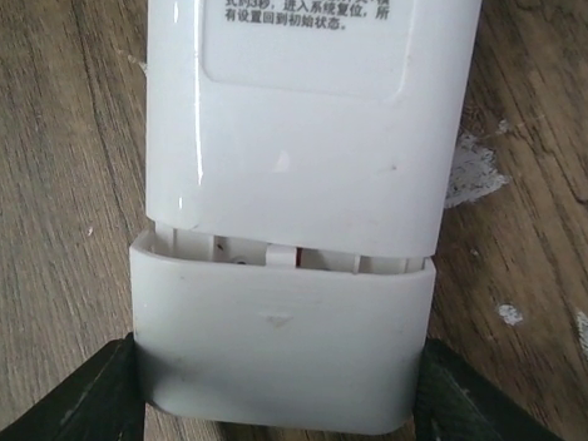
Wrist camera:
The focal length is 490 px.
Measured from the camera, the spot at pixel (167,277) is 8.5 cm away.
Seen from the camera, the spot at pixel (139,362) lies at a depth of 9.2 cm.
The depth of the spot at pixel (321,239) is 8.2 cm.
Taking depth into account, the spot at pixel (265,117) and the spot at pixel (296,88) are 0.7 cm apart.
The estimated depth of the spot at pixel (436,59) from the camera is 7.4 cm.
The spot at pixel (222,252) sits 8.6 cm from the camera.
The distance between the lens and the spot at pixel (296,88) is 7.6 cm.
